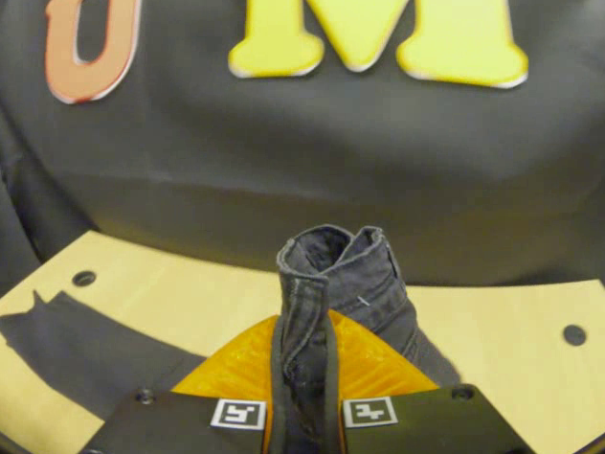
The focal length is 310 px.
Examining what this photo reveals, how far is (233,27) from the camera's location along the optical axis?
33.3 centimetres

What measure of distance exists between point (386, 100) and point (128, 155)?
1.469 feet

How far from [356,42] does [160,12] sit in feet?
1.045

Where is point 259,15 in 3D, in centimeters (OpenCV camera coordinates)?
(-5.8, -31.5, 31.6)

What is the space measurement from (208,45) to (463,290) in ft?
1.953

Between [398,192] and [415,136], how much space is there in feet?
0.314

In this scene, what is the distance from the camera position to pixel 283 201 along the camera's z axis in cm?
47.7

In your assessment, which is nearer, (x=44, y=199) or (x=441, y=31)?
(x=441, y=31)

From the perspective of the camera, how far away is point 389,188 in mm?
425

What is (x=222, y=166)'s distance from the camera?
0.465m

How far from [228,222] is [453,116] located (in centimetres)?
40.4

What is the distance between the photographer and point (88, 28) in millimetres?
328

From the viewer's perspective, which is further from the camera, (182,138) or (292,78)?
(182,138)

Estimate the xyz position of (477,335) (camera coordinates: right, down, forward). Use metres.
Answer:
(0.252, 0.189, 0.375)

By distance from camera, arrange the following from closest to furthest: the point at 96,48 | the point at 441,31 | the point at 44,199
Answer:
the point at 441,31 < the point at 96,48 < the point at 44,199

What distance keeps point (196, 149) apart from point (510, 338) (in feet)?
1.954

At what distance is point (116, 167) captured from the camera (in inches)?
19.46

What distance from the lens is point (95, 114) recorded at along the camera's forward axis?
0.433 m

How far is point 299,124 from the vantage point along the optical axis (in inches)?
15.72

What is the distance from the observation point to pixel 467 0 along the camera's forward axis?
24.5cm

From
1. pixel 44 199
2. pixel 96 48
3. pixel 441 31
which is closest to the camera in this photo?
pixel 441 31

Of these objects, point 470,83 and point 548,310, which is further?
point 548,310

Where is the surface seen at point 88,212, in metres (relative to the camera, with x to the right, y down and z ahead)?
(-0.473, -0.021, 0.564)
